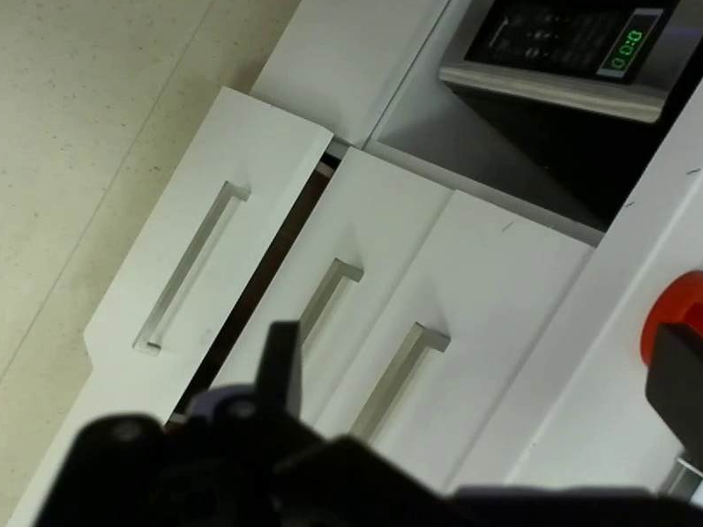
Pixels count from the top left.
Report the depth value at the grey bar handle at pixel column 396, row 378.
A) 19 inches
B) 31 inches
A) 19 inches
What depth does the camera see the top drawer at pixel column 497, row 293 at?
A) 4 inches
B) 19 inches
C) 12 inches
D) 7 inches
B) 19 inches
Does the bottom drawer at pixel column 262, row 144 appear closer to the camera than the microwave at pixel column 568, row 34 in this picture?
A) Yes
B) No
B) No
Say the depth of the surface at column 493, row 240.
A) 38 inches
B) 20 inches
B) 20 inches
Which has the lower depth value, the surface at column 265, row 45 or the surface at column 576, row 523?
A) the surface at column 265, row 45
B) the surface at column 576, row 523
B) the surface at column 576, row 523
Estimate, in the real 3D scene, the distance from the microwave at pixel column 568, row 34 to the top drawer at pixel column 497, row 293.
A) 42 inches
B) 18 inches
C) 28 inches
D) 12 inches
D) 12 inches
